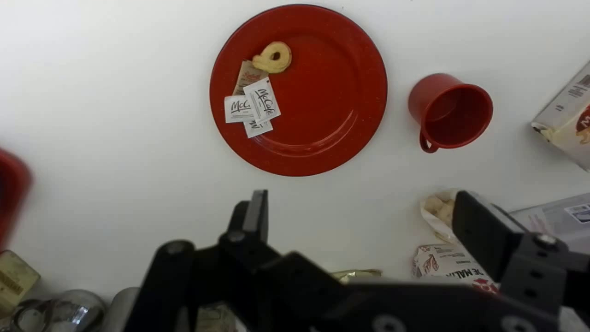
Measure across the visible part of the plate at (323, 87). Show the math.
True size ≈ 26.0 cm
Edges: (210, 86), (386, 94)
Size in pixels = √((386 − 210)² + (94 − 86)²) = 176 px
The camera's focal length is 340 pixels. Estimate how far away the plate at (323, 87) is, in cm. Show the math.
Depth = focal length × true size ÷ size in pixels = 340 × 26.0 ÷ 176 = 50.2 cm
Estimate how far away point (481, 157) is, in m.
0.585
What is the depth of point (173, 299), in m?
0.086
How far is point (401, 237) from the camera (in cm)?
67.5
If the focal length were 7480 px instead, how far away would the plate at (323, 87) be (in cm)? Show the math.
Depth = focal length × true size ÷ size in pixels = 7480 × 26.0 ÷ 176 = 1105.0 cm
